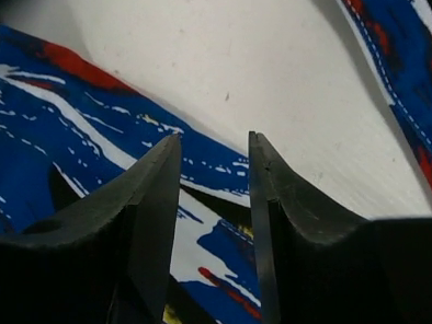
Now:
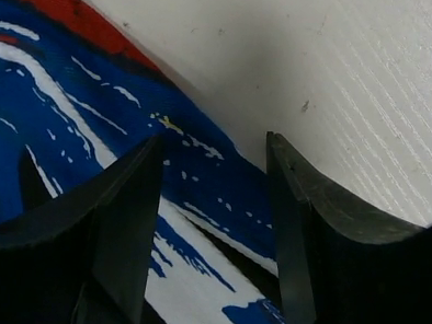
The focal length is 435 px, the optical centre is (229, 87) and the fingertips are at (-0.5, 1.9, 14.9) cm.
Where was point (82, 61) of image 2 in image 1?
[91, 94]
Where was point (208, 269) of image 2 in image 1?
[184, 213]
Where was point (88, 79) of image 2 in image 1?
[96, 104]
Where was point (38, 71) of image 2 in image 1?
[63, 104]
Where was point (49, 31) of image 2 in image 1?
[70, 78]
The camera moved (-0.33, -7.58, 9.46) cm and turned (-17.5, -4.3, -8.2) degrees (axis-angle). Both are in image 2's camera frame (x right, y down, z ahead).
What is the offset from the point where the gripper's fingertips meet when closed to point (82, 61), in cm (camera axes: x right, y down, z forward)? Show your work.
Match in image 1: (91, 94)
Lens distortion: small
With the camera's turn undone = (91, 94) rotated by (17.5, 4.3, 8.2) degrees = (131, -59)
Parallax in y = -59 - 61 = -120 px
Pixels from centre = -59 - 87 = -146 px
Depth = (focal length × move down - pixels from centre × move ahead) / parallax = (435 × (-7.58) - (-146) × 9.46) / (-120) = (-3297.3 - (-1381.16)) / (-120) = -1916.14 / (-120) = 16.0 cm
Right of the camera = (x - centre x) × depth / focal length = (82 - 229) × 16.0 / 435 = -5.4 cm
Down from the camera = (y - centre y) × depth / focal length = (61 - 87) × 16.0 / 435 = -1.0 cm
From the fingertips = (right, down, depth) - fingertips = (-5.4, -1.0, 16.0) - (-0.5, 1.9, 14.9) = (-4.9, -2.9, 1.1) cm
Is that point where the fingertips would close? no
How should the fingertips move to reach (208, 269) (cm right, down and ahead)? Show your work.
Match in image 1: (184, 213)
Lens distortion: small
With the camera's turn undone = (184, 213) rotated by (17.5, 4.3, 8.2) degrees = (211, 72)
Parallax in y = 72 - 269 = -197 px
Pixels from centre = 72 - 87 = -15 px
Depth = (focal length × move down - pixels from centre × move ahead) / parallax = (435 × (-7.58) - (-15) × 9.46) / (-197) = (-3297.3 - (-141.9)) / (-197) = -3155.4 / (-197) = 16.0 cm
Right of the camera = (x - centre x) × depth / focal length = (208 - 229) × 16.0 / 435 = -0.8 cm
Down from the camera = (y - centre y) × depth / focal length = (269 - 87) × 16.0 / 435 = 6.7 cm
From the fingertips = (right, down, depth) - fingertips = (-0.8, 6.7, 16.0) - (-0.5, 1.9, 14.9) = (-0.3, 4.8, 1.1) cm
Is that point where the fingertips would close? no
